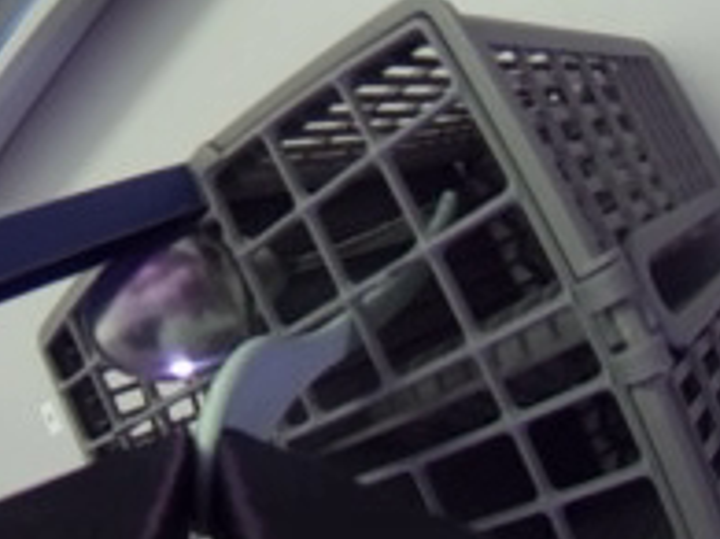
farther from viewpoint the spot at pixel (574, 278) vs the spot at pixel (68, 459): The spot at pixel (68, 459)
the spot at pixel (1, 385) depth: 48 cm
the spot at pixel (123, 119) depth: 36 cm
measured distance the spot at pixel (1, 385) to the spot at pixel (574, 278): 44 cm
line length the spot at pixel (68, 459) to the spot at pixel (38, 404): 4 cm
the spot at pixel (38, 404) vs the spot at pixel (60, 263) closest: The spot at pixel (60, 263)
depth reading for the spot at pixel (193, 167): 15 cm
